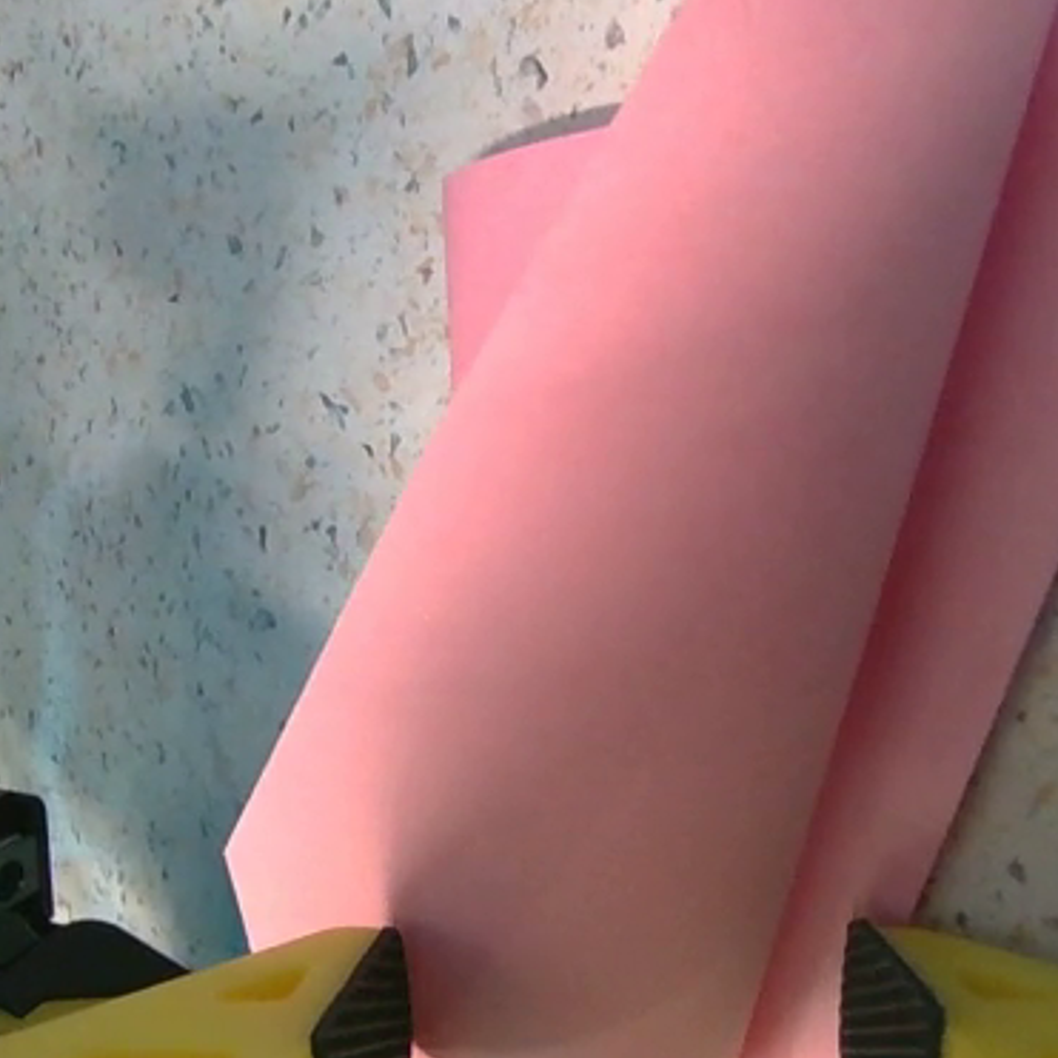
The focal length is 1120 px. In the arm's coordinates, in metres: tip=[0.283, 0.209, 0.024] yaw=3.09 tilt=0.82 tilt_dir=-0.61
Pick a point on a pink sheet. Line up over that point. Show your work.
Pink sheet: pixel (560, 745)
Spot straight below the gripper: (628, 985)
Error right in the picture ≈ 0.000 m
Error up in the picture ≈ 0.022 m
Picture right, in the arm's axes = (cos(yaw), sin(yaw)) = (cos(3.09), sin(3.09)) = (-0.999, 0.052)
Picture up, in the arm's axes = (-sin(yaw), cos(yaw)) = (-0.052, -0.999)
Move = error right × picture right + error up × picture up = 0.000 × (-0.999, 0.052) + 0.022 × (-0.052, -0.999) = (-0.001, -0.022) m
Goal = tip + move = (0.283, 0.209) + (-0.001, -0.022) = (0.282, 0.187) m
Length of the move = √((-0.001)² + (-0.022)²) = 0.022 m
Lined up before the move (within 0.02 m)? 0.022 ≥ 0.02, so no
